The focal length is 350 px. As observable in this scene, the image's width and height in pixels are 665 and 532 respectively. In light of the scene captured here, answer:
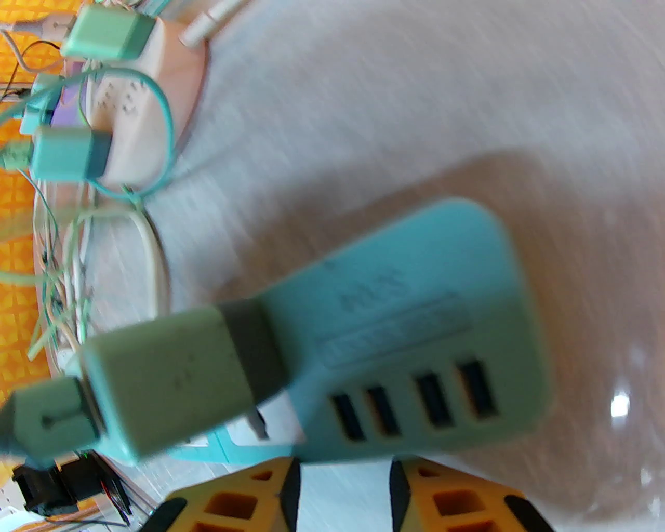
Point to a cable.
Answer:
(36, 421)

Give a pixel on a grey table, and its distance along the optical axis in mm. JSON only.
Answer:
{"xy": [415, 78], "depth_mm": 89}

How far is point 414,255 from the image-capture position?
0.067m

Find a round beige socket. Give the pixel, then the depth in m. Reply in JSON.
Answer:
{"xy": [135, 104], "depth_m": 0.127}

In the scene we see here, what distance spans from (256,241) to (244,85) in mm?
68

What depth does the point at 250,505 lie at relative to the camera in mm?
69

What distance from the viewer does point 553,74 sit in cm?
6.7

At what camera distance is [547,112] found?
0.071 metres

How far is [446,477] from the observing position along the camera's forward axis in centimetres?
7.2

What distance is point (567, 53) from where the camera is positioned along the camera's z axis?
0.206 ft

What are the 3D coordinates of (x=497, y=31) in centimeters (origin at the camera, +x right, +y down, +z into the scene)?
(4.8, -7.5, 7.3)

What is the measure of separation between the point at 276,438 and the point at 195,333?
4.3 centimetres

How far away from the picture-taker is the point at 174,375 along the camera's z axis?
0.063 meters

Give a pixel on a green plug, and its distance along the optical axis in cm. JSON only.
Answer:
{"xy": [166, 374], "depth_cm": 6.2}

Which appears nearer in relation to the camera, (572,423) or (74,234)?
(572,423)

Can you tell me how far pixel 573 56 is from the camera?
0.203 ft

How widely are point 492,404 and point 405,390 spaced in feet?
0.062

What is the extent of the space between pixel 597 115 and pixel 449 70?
0.149 ft

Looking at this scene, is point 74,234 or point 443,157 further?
point 74,234

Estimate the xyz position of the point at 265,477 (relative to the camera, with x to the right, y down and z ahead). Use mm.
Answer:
(-17, 48, 75)

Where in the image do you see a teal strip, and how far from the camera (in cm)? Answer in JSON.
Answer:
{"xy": [415, 291], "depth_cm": 6.7}

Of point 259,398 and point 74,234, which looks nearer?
point 259,398
